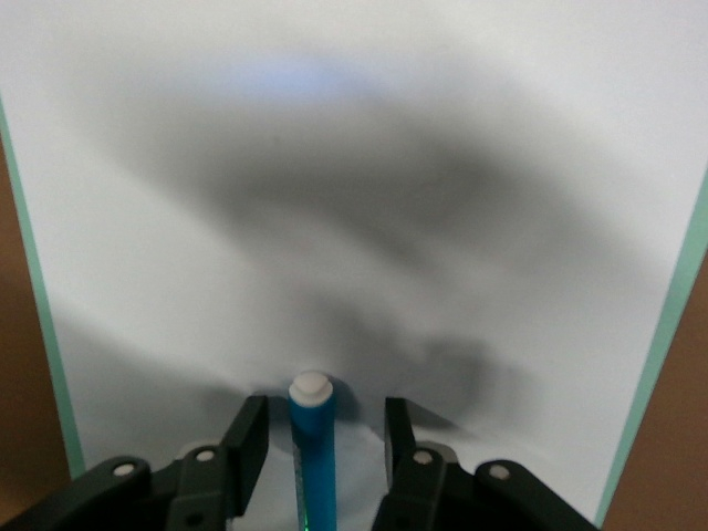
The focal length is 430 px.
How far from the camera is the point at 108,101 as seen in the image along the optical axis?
0.425 ft

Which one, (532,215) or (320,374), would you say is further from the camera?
(320,374)

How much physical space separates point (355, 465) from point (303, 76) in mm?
141

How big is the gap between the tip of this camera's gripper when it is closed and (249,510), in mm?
59

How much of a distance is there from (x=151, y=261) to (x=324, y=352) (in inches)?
2.66

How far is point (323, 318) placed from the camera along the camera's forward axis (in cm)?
14.8

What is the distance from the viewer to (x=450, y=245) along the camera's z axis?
136 millimetres

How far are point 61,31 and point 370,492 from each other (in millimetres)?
191

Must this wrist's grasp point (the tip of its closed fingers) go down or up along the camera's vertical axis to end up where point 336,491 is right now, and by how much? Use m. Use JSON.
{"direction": "down", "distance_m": 0.032}

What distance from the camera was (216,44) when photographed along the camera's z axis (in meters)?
0.122

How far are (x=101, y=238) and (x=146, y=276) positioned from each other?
0.019 meters

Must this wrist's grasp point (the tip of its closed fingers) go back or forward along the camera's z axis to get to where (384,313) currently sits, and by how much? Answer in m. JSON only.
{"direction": "back", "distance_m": 0.018}

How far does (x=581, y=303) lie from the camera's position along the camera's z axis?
0.456 feet

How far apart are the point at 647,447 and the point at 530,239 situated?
3.73 inches

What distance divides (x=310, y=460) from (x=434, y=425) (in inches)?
1.86

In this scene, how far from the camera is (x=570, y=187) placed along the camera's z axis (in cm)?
12.7

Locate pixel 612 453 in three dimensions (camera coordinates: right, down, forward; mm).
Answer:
(95, 69, 157)

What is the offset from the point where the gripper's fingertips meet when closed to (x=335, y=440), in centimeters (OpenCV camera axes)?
(0.3, 0.7, 0.1)

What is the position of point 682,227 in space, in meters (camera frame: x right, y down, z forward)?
(0.099, -0.012, 0.128)

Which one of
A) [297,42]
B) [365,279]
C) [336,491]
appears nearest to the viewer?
[297,42]

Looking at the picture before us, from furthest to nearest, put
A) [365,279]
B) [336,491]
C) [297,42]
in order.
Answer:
1. [336,491]
2. [365,279]
3. [297,42]

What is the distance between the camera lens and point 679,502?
163 mm

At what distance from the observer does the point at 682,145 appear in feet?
0.397

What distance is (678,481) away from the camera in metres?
0.160

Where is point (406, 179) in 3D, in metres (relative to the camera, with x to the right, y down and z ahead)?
(0.015, -0.027, 0.130)

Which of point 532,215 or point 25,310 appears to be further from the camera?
point 25,310

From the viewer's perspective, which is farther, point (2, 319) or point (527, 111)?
point (2, 319)
